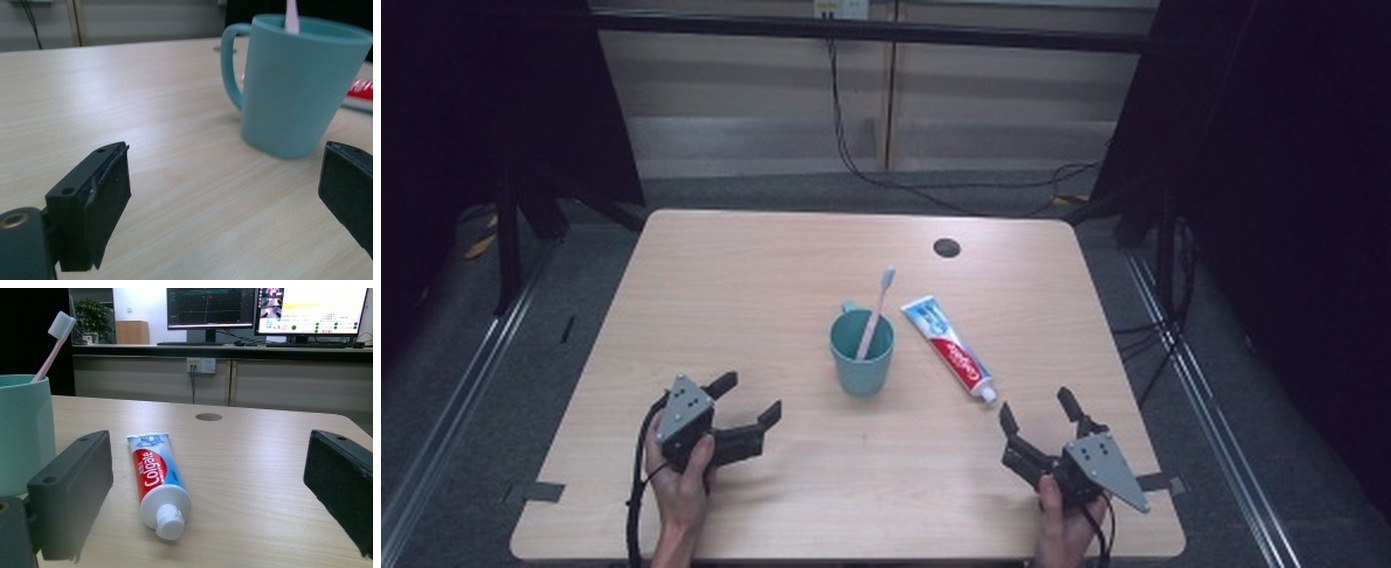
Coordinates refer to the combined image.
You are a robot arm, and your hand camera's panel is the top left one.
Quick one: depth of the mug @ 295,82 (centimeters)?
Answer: Its depth is about 17.0 centimeters.
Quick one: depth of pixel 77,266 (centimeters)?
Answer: Its depth is about 6.9 centimeters.
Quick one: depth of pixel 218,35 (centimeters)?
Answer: Its depth is about 179.7 centimeters.
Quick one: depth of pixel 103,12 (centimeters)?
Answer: Its depth is about 133.3 centimeters.
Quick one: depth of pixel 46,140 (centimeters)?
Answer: Its depth is about 21.5 centimeters.
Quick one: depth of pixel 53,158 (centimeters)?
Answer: Its depth is about 19.8 centimeters.
